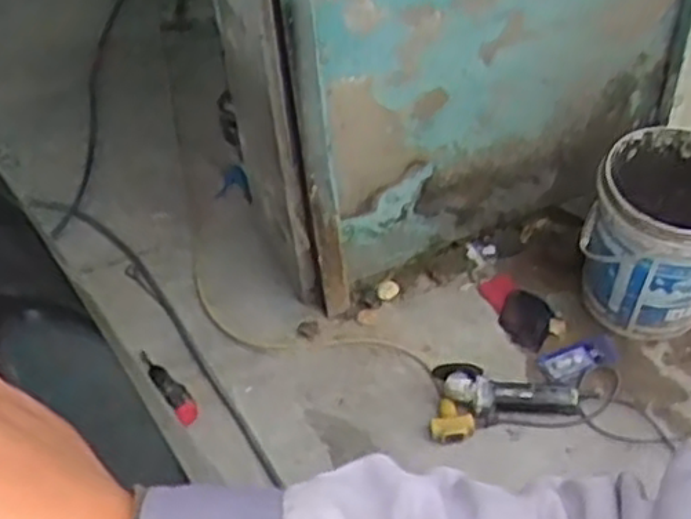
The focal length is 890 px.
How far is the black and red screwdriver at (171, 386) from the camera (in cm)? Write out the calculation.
Opposite edges: (143, 351), (193, 422)
Physical size parallel to the image plane ≈ 17.0 cm
Size in pixels = √((193 - 143)² + (422 - 351)²) = 87 px
Distance = focal length × physical size / size in pixels = 890 × 17.0 / 87 = 173.9 cm
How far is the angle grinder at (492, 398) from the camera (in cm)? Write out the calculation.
Opposite edges: (439, 402), (579, 402)
Physical size parallel to the image plane ≈ 26.1 cm
Size in pixels = 579 - 439 = 140 px
Distance = focal length × physical size / size in pixels = 890 × 26.1 / 140 = 165.9 cm
